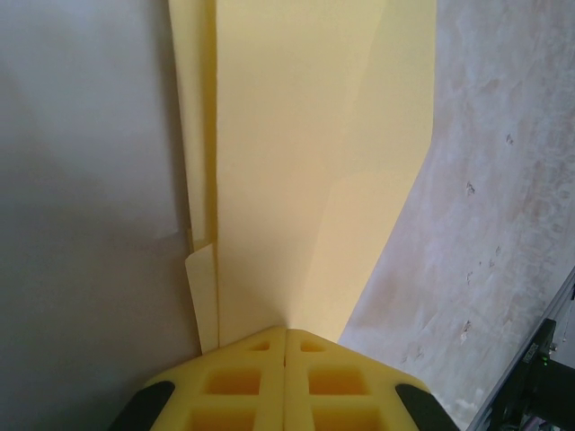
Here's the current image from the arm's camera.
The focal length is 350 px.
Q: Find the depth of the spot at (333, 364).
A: 2.8 in.
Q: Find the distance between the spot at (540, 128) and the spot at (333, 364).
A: 9.6 in.
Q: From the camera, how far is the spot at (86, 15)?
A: 2.0 in.
